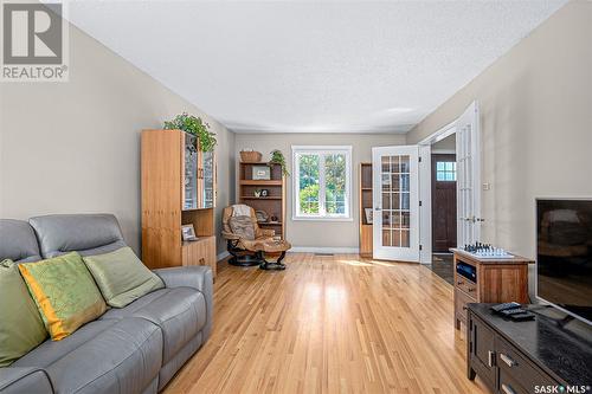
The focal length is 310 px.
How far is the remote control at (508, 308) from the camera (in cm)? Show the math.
Edge pixels: (490, 310), (521, 304)
Actual span parallel to the image plane ~ 19.9 cm
Span in pixels = sqrt((521 - 490)**2 + (310 - 304)**2) = 32 px
Depth = focal length * actual span / span in pixels = 310 * 19.9 / 32 = 192.8 cm
